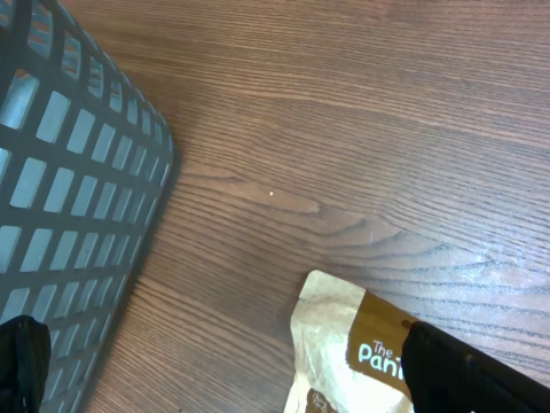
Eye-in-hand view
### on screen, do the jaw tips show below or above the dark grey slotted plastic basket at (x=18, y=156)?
Below.

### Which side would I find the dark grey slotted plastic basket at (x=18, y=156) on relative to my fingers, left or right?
Left.

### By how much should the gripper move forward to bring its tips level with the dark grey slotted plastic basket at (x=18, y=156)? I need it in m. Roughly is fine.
0.10 m.

